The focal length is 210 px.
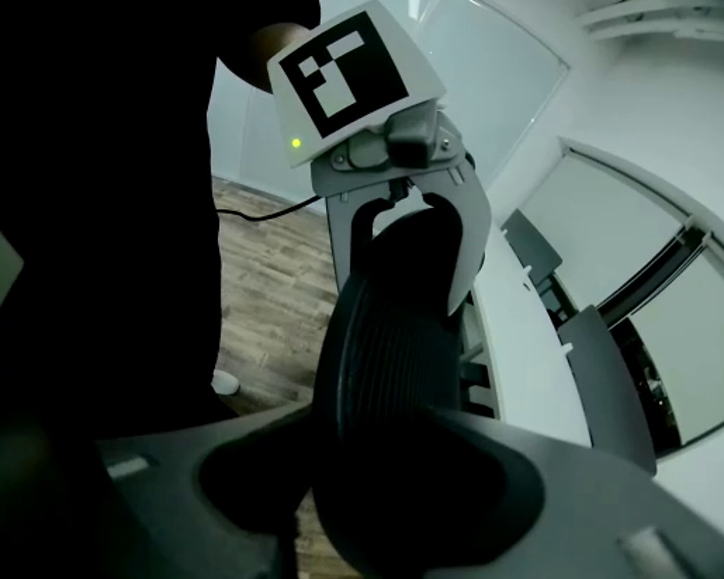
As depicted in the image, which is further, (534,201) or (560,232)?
(534,201)

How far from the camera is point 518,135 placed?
4.402ft

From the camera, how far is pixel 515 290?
100.2 cm

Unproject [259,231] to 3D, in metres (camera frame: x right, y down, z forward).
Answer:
(-0.892, -0.510, 1.719)

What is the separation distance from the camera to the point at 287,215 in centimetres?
198.4

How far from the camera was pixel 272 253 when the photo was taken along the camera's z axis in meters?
1.61

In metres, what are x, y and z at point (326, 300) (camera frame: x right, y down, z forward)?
(-0.255, 0.075, 1.513)

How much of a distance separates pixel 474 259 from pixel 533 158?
227.1cm

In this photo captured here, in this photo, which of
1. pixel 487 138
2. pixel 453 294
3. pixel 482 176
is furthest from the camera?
pixel 482 176

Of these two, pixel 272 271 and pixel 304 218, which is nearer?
pixel 272 271

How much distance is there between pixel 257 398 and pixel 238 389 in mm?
112

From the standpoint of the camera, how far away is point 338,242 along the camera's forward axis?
0.503ft

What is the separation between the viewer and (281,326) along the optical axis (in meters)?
1.26

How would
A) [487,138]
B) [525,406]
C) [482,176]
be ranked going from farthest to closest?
[482,176] > [487,138] > [525,406]

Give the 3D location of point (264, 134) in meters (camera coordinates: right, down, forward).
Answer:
(-0.938, -1.490, 1.687)

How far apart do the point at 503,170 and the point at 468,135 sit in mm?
463

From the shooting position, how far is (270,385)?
102.1 centimetres

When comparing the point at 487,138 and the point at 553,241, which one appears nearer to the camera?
the point at 553,241

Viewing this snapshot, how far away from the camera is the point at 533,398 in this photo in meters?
0.55

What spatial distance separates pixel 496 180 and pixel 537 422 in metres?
2.00

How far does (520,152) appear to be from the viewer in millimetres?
1421

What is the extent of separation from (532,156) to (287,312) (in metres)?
2.44

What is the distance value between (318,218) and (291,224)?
12.39 inches
